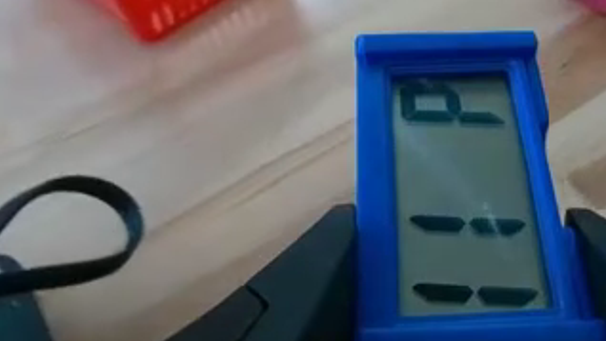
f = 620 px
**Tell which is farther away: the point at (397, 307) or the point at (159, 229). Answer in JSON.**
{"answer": "point at (159, 229)"}

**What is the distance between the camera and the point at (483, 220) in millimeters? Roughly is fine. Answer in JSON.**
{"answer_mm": 94}

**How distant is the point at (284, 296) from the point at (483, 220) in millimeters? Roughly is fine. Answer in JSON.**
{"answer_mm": 37}

